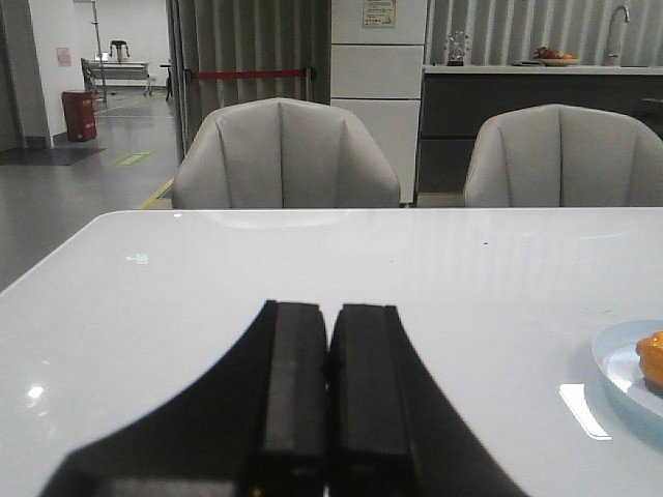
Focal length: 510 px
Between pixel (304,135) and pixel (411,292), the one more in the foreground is pixel (411,292).
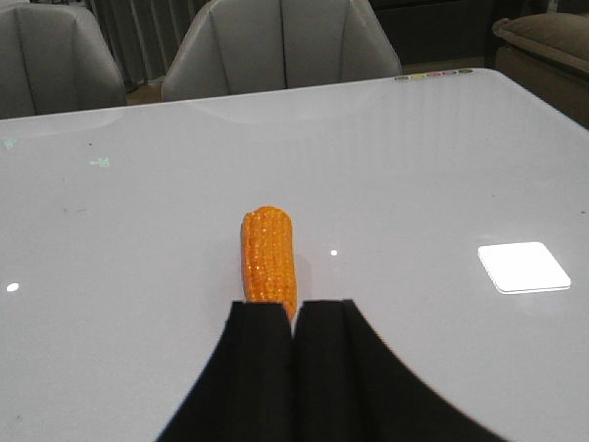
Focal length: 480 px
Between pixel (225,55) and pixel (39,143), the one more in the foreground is pixel (39,143).
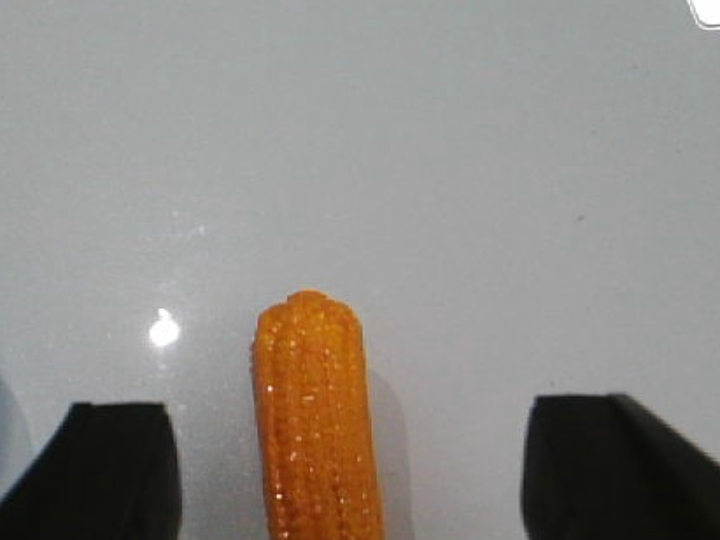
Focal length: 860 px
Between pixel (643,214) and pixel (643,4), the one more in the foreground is pixel (643,214).
